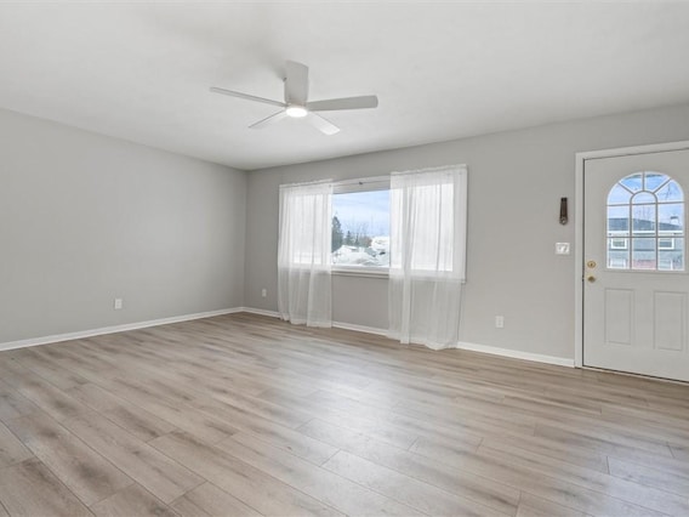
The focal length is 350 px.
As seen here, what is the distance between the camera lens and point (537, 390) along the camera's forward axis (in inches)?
117

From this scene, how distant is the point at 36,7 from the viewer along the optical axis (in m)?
2.17

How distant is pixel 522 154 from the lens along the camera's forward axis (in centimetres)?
390

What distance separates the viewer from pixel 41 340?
13.4ft

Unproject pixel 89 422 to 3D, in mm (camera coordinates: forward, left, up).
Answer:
(2309, 1644, -1059)

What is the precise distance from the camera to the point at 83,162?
4.38 meters

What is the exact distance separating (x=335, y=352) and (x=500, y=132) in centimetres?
312

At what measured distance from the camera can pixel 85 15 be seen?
2212mm

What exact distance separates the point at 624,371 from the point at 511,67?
3.00 m

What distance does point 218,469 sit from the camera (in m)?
1.85

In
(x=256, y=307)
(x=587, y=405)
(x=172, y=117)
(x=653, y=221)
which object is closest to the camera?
(x=587, y=405)

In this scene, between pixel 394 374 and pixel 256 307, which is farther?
pixel 256 307

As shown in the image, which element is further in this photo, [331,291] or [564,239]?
[331,291]

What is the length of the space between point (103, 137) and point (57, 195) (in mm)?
928

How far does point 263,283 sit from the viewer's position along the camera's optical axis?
6.24 m

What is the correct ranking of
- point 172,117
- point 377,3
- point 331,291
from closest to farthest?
point 377,3 → point 172,117 → point 331,291

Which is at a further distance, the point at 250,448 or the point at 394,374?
the point at 394,374

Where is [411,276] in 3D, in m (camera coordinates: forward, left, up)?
(4.53, -0.87, -0.22)

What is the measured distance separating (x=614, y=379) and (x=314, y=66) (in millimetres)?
3795

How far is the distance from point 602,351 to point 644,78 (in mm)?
2455

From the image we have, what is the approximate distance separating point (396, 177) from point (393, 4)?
272cm

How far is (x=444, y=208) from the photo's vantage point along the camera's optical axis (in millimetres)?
4326

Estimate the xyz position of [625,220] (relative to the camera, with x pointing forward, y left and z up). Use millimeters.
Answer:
(3387, -2716, 370)
